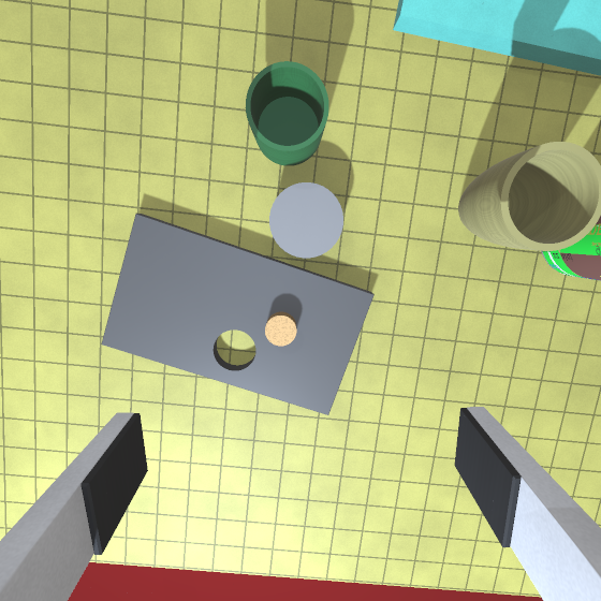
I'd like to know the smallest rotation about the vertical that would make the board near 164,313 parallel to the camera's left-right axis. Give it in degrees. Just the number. 19
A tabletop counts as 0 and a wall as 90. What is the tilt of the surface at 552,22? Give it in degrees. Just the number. 0
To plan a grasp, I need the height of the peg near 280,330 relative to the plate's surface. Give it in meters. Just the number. 0.010
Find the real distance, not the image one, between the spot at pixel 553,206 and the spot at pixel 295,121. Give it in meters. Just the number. 0.149
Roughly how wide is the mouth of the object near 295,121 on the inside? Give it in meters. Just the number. 0.036
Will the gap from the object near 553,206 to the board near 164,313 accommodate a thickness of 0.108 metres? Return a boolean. False
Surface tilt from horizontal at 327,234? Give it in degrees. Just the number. 0
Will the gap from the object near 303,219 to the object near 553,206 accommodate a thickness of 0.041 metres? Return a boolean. True
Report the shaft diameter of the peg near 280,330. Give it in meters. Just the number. 0.019
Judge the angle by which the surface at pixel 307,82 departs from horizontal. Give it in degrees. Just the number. 89
